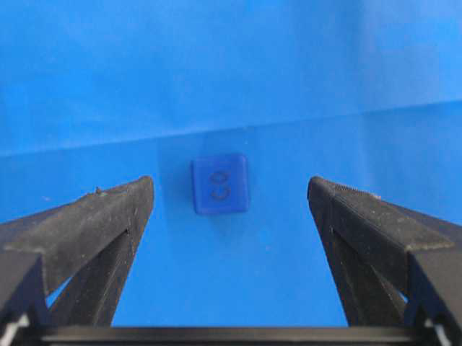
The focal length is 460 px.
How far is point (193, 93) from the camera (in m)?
0.37
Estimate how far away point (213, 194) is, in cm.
32.9
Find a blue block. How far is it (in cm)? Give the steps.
Position in the image: (220, 184)
Edge pixels: (218, 154), (222, 213)
Apparent size = √((222 − 218)² + (213 − 154)²) = 59 px
Physical size ≈ 4.2 cm
Distance = focal length × physical size ÷ apparent size = 460 × 4.2 ÷ 59 = 32.7 cm
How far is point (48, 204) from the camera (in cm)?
37.3
